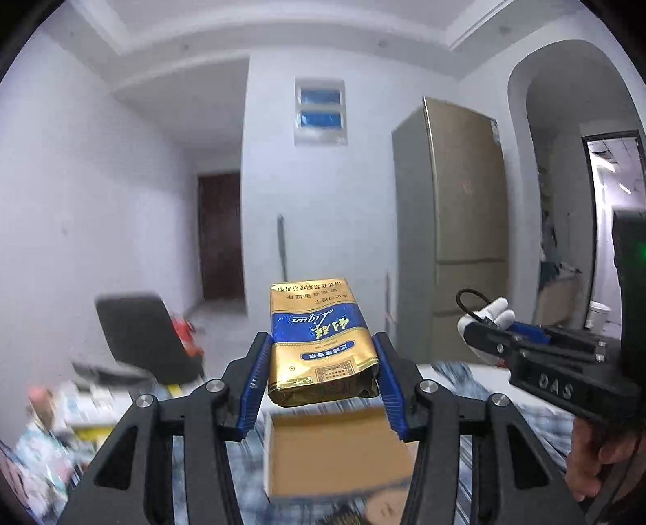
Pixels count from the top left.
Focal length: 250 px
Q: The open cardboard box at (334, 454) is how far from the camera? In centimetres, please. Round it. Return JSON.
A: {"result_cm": 33}
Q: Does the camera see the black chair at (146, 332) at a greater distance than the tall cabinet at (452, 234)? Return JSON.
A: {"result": false}
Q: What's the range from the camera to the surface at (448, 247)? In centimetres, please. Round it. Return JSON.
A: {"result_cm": 108}
